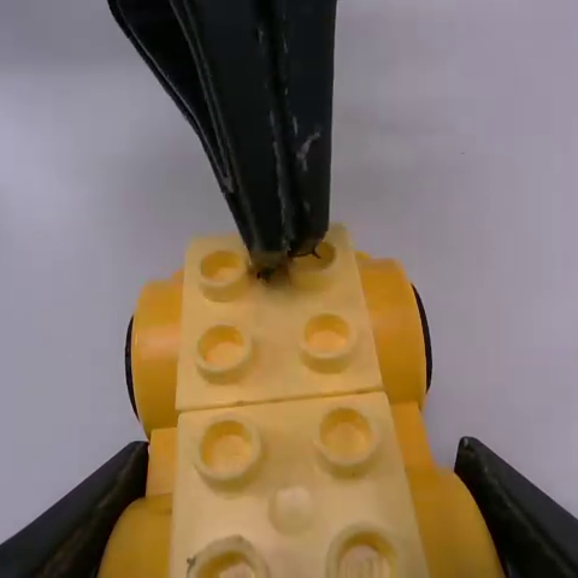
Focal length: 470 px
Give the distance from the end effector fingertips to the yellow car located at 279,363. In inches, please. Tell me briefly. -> From the fingertips, the distance to the yellow car located at 279,363 comes to 1.2 inches.
